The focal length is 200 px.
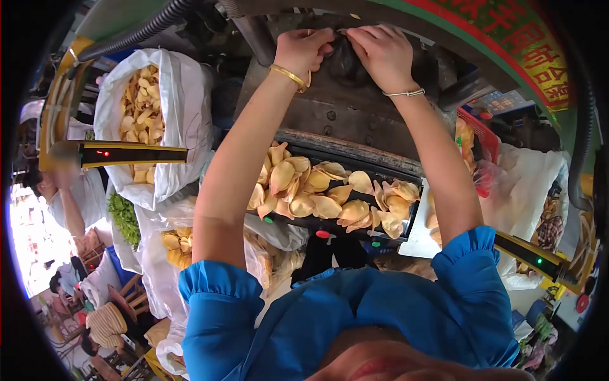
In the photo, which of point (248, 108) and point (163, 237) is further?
point (163, 237)

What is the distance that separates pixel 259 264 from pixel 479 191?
780mm

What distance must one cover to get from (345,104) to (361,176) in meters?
0.21

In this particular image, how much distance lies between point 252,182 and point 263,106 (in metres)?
0.10

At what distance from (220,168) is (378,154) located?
33.5 cm

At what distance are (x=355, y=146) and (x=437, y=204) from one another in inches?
8.55

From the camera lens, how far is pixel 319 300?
8.00 inches

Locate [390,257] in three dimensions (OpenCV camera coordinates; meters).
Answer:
(0.420, 0.328, 0.923)

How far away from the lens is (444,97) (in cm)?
33.0

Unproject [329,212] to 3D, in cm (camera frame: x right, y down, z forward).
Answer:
(5.1, 4.7, 50.6)

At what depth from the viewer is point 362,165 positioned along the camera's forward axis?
48.7 centimetres

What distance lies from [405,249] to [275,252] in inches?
19.20

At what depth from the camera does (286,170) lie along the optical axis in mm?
468

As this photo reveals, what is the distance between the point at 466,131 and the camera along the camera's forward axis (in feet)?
1.44

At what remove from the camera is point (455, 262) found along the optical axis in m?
0.19

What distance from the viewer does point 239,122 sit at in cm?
22.6

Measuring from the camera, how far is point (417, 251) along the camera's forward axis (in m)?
0.56

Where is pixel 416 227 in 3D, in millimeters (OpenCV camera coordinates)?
(346, 108, 562)

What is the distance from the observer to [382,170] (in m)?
0.49

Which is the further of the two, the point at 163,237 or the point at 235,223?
the point at 163,237
